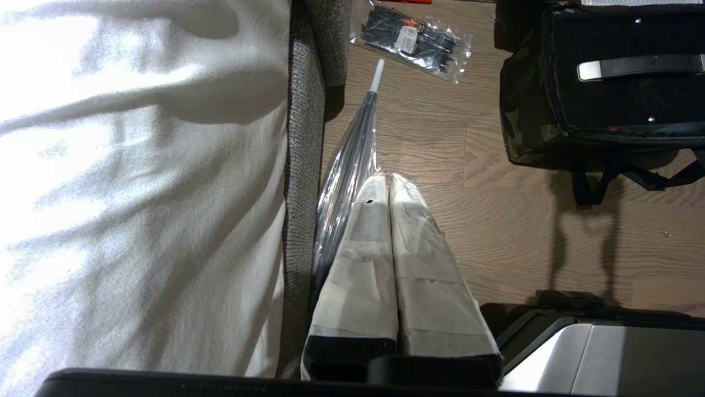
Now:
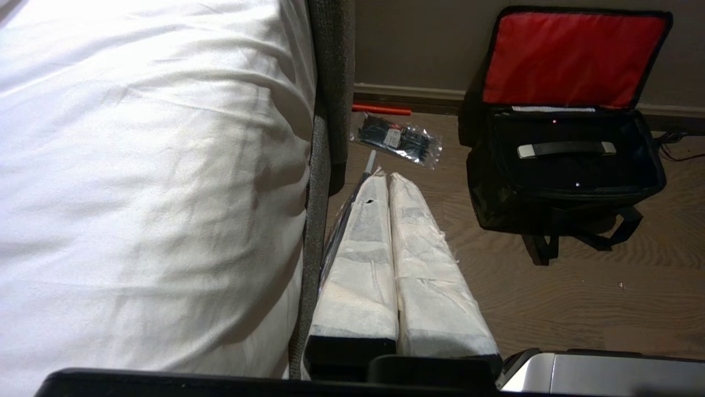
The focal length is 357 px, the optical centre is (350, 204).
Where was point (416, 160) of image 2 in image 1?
[436, 71]
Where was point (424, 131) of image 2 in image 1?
[448, 29]
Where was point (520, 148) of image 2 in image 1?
[582, 66]
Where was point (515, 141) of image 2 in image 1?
[576, 56]
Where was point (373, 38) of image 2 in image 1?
out of view
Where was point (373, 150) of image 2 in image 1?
[381, 57]
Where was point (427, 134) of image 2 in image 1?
[452, 34]
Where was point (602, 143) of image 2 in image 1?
[701, 57]
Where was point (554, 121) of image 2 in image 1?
[638, 21]
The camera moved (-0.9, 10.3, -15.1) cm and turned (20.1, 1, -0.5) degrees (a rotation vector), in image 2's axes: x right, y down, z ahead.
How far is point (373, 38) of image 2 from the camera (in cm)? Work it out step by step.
In image 1: out of view, so can't triangulate
Estimated depth ≈ 75.5 cm
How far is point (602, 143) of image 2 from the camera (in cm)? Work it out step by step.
In image 1: (701, 57)
Lens distortion: small
With the camera's turn undone = (701, 57) rotated by (-20.1, -1, 0.5) degrees = (665, 194)
Parallax in x = 665 - 602 = 63 px
Pixels from centre = 665 - 350 = 315 px
Depth = (focal length * move right - pixels from centre * move ahead) / parallax = (357 * (-0.9) - 315 * (-15.1)) / 63 = (-321.3 - (-4756.5)) / 63 = 4435.2 / 63 = 70.4 cm
